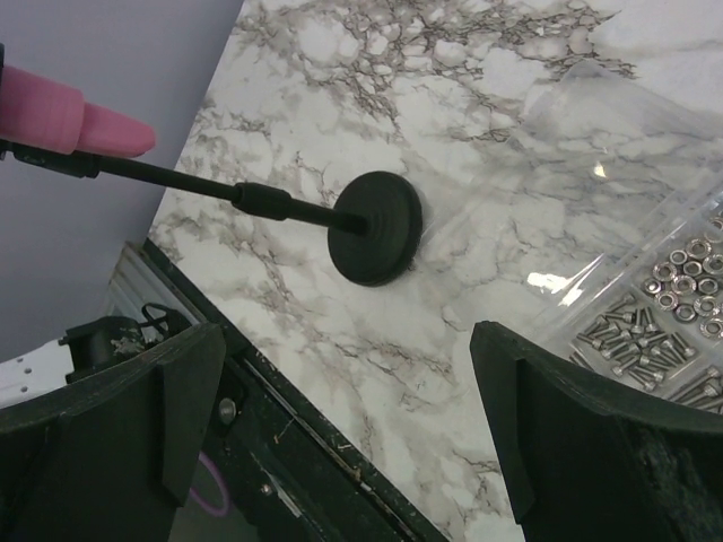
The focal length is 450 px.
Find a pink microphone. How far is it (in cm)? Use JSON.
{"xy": [46, 113], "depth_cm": 19.8}
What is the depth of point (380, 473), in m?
0.394
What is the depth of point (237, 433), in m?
0.505
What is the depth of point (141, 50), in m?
0.618
